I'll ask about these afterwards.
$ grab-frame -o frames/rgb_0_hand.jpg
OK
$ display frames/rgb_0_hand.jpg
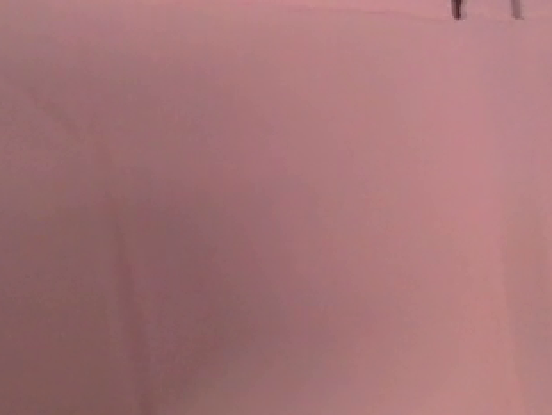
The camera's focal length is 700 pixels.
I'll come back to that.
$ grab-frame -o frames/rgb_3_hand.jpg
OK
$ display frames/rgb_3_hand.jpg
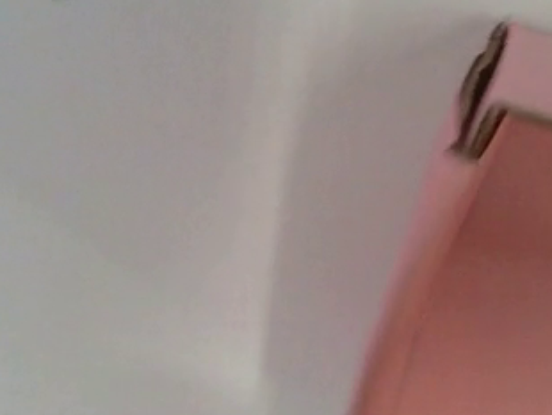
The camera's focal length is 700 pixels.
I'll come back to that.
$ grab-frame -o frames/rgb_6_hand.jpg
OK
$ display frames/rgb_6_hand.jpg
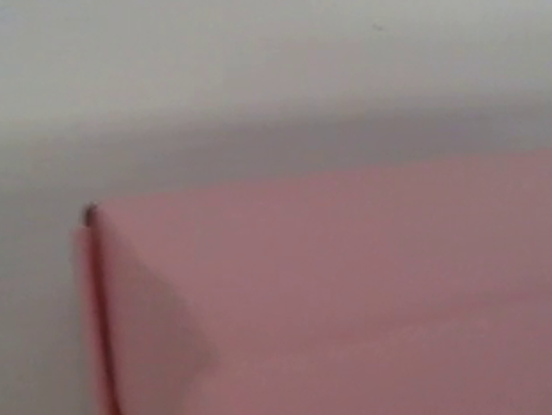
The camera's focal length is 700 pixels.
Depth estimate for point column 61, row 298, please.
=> 17.9 centimeters
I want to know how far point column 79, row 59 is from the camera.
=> 20.6 centimeters
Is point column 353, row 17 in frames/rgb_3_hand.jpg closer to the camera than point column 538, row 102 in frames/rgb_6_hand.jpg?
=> yes
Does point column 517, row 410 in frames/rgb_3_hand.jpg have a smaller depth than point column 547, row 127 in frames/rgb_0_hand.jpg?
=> yes
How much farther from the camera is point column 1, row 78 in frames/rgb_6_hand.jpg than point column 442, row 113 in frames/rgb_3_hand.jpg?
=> 7.4 centimeters
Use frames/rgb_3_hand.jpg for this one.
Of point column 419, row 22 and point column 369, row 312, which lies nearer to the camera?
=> point column 419, row 22
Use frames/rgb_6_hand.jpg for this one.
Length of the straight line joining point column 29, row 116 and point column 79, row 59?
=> 2.4 centimeters
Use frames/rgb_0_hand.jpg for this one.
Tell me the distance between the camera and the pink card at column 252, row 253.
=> 13.5 centimeters
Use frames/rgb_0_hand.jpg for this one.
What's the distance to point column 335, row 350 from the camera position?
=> 14.7 centimeters
